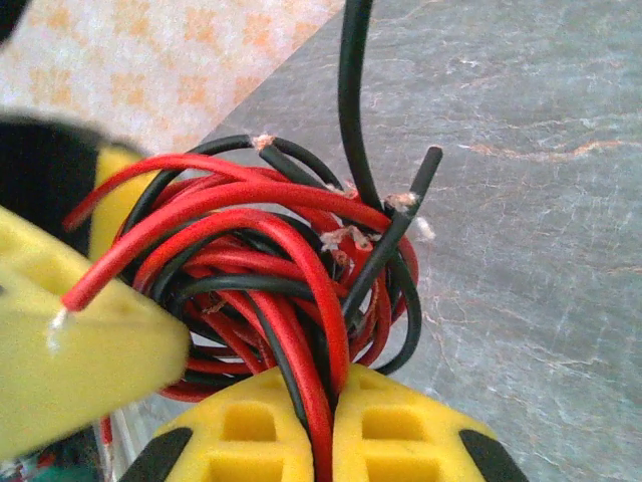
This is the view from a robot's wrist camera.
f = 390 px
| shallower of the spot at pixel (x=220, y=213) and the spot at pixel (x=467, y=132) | The spot at pixel (x=220, y=213) |
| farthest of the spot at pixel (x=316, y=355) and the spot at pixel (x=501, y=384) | The spot at pixel (x=501, y=384) |
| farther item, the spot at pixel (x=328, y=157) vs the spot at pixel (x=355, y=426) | The spot at pixel (x=328, y=157) |
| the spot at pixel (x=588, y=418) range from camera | 8.6 inches |
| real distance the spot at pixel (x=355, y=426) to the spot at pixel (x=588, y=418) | 8.7 inches |
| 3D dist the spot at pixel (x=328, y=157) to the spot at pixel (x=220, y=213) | 14.5 inches |
